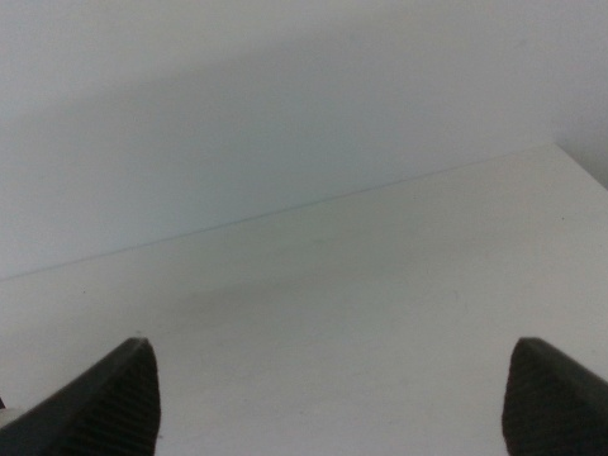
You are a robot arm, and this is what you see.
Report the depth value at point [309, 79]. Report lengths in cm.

About 60.1 cm.

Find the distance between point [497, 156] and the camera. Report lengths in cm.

I'd say 64.0 cm.

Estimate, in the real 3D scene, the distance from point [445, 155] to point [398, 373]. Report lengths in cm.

Approximately 32.9 cm.

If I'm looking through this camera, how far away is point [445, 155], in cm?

Maybe 63.8 cm.

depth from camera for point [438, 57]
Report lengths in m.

About 0.589 m from the camera.

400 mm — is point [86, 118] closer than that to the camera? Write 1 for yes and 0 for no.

0

